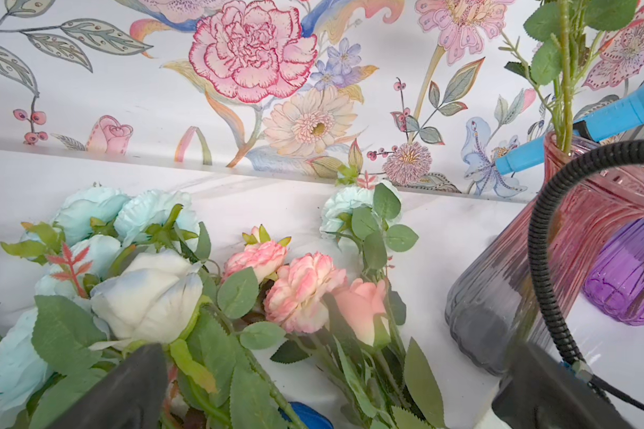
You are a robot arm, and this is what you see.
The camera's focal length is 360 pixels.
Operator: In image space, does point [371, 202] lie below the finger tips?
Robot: No.
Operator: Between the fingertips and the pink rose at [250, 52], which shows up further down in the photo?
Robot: The fingertips.
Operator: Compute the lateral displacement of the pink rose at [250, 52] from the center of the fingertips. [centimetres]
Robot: Left by 11 centimetres.
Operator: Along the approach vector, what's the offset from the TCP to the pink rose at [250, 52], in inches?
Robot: Approximately 16 inches.
